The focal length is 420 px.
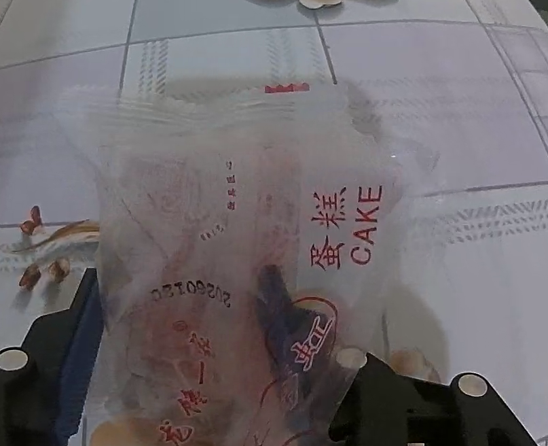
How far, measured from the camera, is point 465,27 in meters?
0.191

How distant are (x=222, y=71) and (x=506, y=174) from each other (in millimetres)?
131

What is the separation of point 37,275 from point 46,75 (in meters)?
0.107

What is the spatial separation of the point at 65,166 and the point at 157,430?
11.0 centimetres

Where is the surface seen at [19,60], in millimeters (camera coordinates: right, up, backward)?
(-136, 88, -183)

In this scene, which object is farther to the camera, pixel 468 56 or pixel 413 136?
pixel 468 56

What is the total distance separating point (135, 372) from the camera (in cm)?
11.5

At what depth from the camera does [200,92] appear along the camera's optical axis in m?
0.170

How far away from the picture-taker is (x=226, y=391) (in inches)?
4.36

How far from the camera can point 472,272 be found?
13.7 centimetres

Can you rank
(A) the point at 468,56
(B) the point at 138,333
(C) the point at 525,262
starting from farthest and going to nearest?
(A) the point at 468,56, (C) the point at 525,262, (B) the point at 138,333

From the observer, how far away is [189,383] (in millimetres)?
113

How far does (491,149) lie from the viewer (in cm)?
15.9

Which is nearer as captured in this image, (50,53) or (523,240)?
(523,240)

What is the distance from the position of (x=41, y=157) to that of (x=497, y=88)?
0.212 metres

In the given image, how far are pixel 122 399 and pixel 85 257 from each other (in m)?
0.053

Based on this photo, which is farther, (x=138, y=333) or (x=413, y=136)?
(x=413, y=136)

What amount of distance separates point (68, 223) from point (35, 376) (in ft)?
0.283

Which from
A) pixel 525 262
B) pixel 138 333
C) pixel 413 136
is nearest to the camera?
pixel 138 333

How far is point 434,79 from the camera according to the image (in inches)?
6.86

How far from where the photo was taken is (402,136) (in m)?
0.161

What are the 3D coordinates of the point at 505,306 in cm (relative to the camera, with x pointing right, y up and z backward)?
(8.4, -3.1, -13.2)

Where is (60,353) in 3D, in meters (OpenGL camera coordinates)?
(-0.044, -0.029, -0.077)
